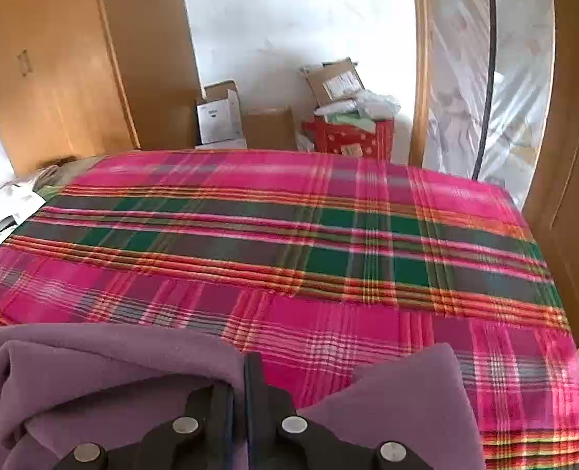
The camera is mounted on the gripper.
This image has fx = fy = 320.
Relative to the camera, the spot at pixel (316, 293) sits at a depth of 272 mm.
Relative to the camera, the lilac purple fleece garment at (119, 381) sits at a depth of 113 mm.
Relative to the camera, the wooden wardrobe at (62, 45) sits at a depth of 719 mm.
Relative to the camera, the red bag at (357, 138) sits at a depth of 1104 mm.
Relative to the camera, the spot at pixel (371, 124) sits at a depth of 1059 mm.
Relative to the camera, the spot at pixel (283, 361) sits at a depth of 218 mm.
